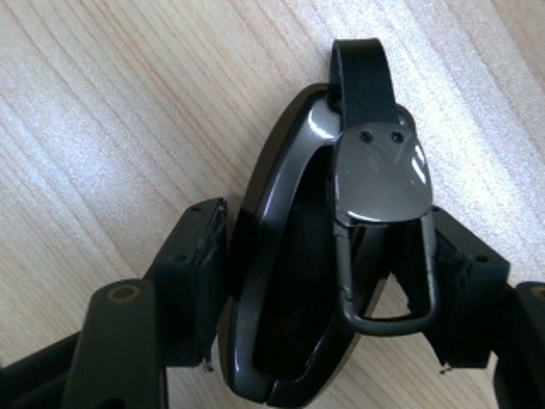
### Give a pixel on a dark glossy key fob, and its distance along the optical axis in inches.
(285,256), 3.3 inches

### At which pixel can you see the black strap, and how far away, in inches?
(360,77), 2.9 inches

